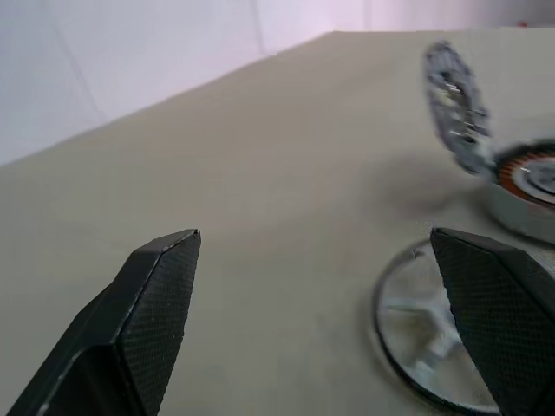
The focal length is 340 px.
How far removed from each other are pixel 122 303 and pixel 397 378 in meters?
0.14

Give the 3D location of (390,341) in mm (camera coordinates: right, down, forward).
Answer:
(56, 67, 174)

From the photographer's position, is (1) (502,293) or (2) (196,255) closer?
(1) (502,293)

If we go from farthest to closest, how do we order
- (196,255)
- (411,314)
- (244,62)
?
(244,62) → (411,314) → (196,255)

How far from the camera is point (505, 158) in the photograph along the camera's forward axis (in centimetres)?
24.7

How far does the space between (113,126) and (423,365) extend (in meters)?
0.61

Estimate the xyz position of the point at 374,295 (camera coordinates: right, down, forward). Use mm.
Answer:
(55, 50, 200)

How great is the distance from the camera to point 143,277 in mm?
67

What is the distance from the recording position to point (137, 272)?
6.9 centimetres

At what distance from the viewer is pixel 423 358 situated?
0.526ft

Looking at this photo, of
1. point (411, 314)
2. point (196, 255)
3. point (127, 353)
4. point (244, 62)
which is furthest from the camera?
point (244, 62)

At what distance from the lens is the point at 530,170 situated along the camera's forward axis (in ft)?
0.76

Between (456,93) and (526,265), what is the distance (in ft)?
0.64

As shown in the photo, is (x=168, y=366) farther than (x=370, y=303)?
No

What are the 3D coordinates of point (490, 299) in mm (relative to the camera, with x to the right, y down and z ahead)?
(46, 20, 74)

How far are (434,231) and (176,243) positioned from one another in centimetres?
7.3

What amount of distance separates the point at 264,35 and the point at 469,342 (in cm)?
79.8

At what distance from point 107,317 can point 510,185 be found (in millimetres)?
249

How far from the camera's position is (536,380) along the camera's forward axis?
6.2 cm

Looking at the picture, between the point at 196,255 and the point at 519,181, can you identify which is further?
the point at 519,181

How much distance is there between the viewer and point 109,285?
0.07 meters

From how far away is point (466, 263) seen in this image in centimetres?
8.4

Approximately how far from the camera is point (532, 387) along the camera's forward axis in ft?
0.20
